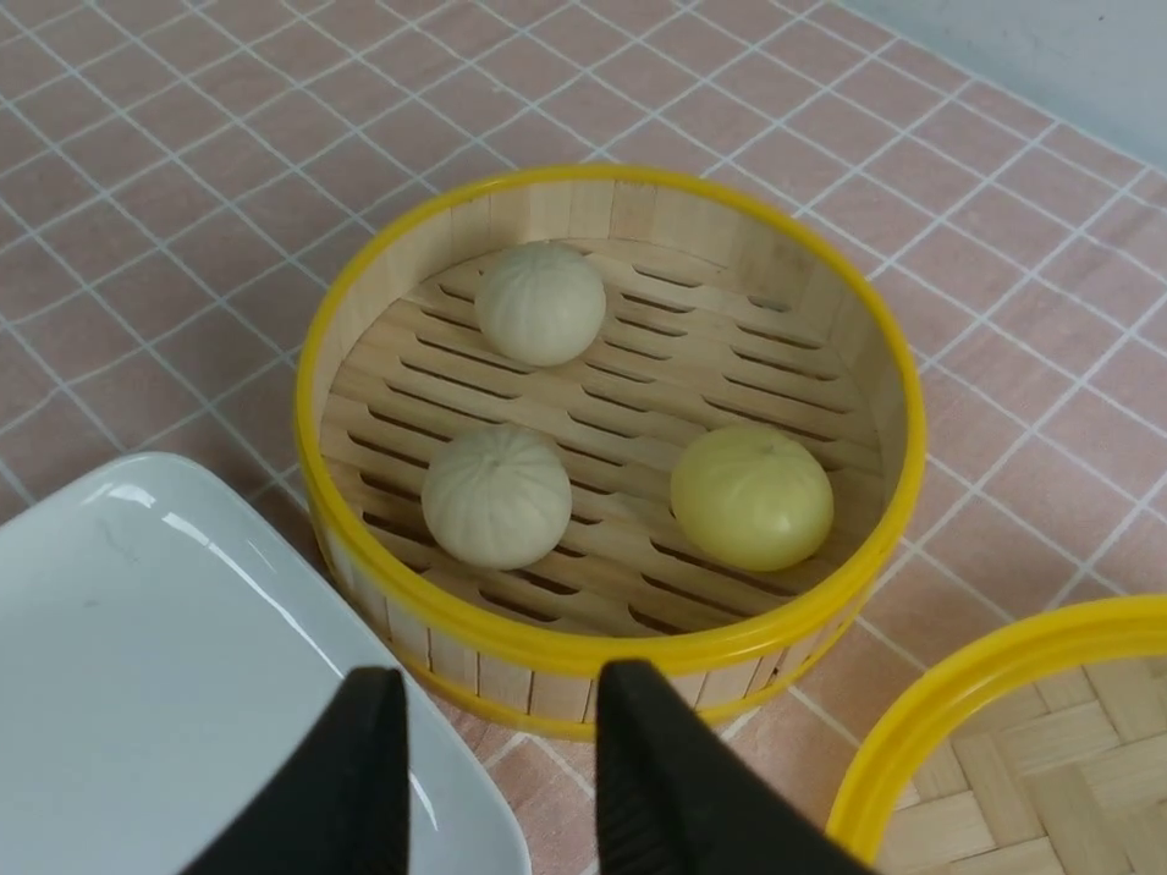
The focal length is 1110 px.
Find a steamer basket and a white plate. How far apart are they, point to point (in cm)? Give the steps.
Steamer basket: at (752, 337), depth ≈ 46.0 cm
White plate: at (45, 719), depth ≈ 39.6 cm
Difference in the image plane ≈ 30.4 cm
Depth difference = 46.0 - 39.6 = 6.4 cm
Total distance = √(difference in the image plane² + depth difference²) = √(30.4² + 6.4²) = 31.1 cm
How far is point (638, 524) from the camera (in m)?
0.407
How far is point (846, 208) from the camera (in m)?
0.546
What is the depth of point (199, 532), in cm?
42.7
